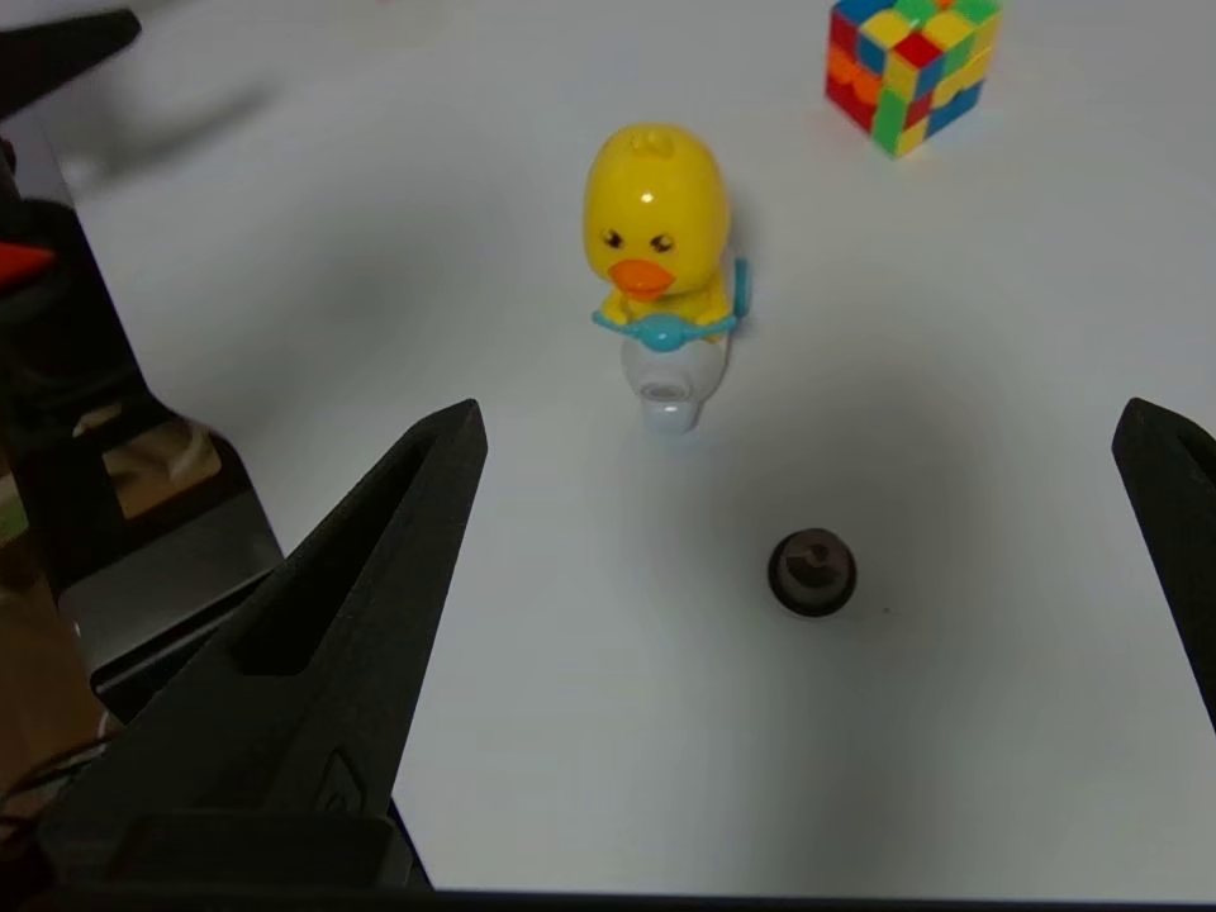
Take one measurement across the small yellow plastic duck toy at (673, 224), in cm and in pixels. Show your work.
Actual span ≈ 4.9 cm
Edges: (584, 227), (728, 223)
Apparent span = √((728 − 584)² + (227 − 223)²) = 144 px
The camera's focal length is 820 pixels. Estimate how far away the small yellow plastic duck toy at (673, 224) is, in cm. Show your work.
Depth = focal length × actual span / apparent span = 820 × 4.9 / 144 = 27.9 cm
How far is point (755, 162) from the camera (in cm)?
41.0
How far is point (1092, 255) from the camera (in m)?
0.383
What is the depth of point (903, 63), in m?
0.359
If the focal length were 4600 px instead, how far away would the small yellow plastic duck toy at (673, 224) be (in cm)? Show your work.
Depth = focal length × actual span / apparent span = 4600 × 4.9 / 144 = 156.5 cm
